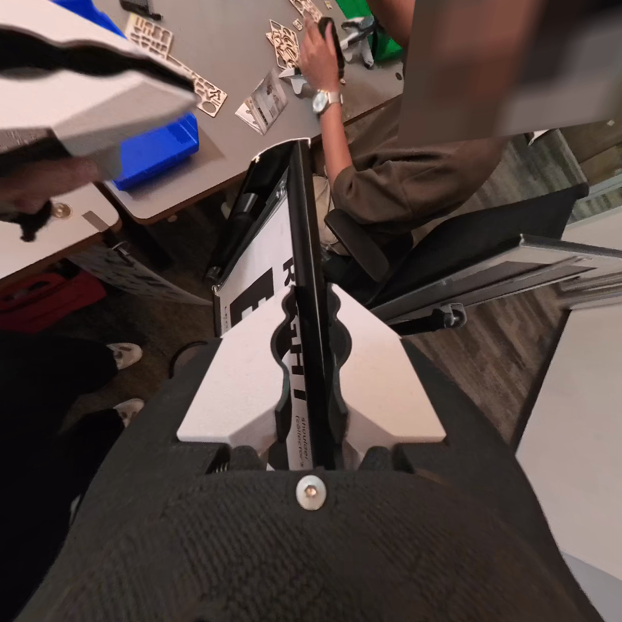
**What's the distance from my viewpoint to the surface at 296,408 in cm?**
The surface at 296,408 sits about 15.3 cm away.

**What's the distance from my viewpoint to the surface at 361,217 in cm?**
Maybe 71.2 cm.

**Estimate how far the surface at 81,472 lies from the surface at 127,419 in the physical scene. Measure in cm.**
Looks like 54.0 cm.

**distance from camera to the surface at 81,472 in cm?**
That's 52.1 cm.

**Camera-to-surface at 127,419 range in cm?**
About 99.6 cm.

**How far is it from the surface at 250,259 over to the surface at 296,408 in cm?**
approx 13.0 cm

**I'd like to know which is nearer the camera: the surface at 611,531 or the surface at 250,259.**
Pretty sure it's the surface at 250,259.

